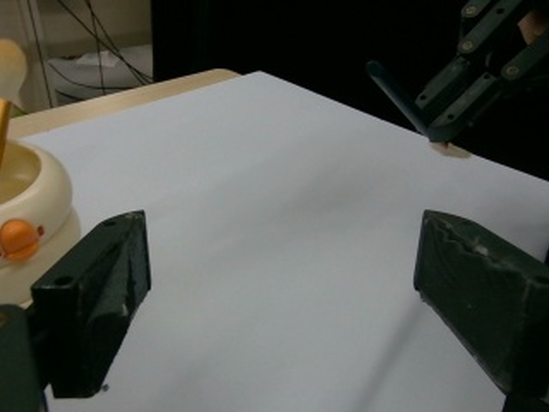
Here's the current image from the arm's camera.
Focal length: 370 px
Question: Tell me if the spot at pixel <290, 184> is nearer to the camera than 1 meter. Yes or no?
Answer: Yes.

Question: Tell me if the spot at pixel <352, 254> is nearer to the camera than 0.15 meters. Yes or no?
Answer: No.

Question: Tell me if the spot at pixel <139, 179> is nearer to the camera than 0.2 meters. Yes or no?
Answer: No.

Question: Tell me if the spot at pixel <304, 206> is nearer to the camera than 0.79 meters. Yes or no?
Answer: Yes.

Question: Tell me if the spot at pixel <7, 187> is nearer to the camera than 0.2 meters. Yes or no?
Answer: No.

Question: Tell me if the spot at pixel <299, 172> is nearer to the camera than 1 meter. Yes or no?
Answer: Yes.

